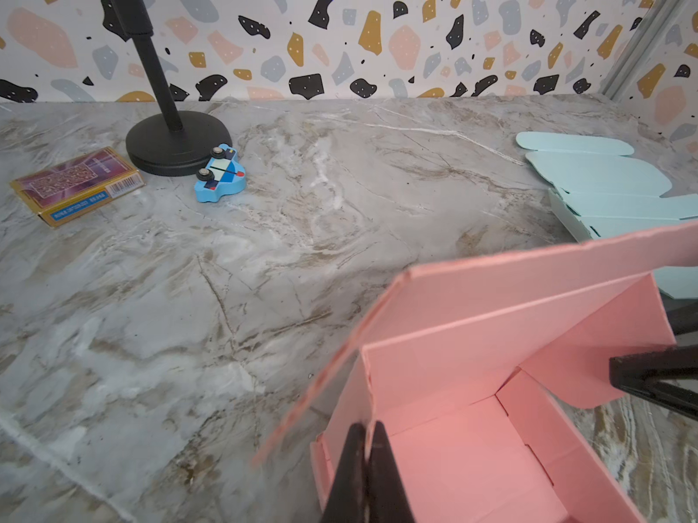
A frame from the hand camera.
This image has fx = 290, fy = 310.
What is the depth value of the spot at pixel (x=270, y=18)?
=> 0.446 metres
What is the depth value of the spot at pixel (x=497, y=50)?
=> 0.544 metres
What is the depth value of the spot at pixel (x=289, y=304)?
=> 0.261 metres
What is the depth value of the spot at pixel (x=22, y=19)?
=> 0.394 metres
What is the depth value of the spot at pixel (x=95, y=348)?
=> 0.230 metres
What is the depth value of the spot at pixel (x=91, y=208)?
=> 0.312 metres
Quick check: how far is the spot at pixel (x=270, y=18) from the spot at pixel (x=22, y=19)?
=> 0.290 metres
